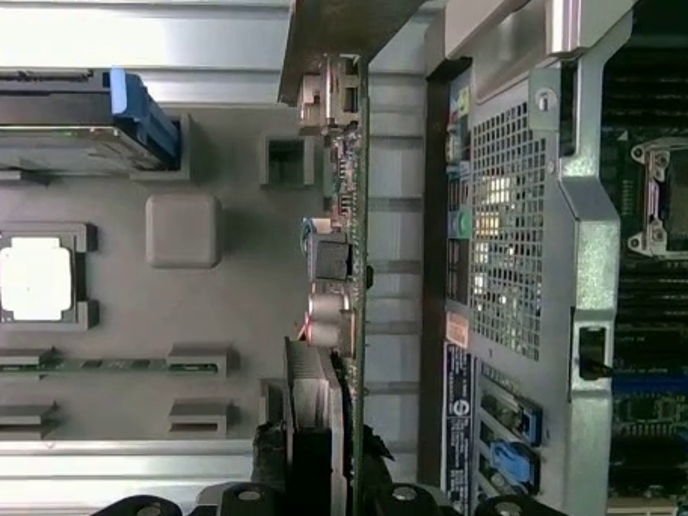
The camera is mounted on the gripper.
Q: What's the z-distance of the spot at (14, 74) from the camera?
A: 0.209 meters
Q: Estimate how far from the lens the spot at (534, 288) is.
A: 0.257 meters
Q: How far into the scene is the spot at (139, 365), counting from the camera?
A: 0.347 meters
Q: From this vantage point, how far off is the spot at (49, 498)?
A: 0.366 meters
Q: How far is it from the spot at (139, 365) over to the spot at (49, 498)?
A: 0.116 meters
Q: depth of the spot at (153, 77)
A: 0.364 meters
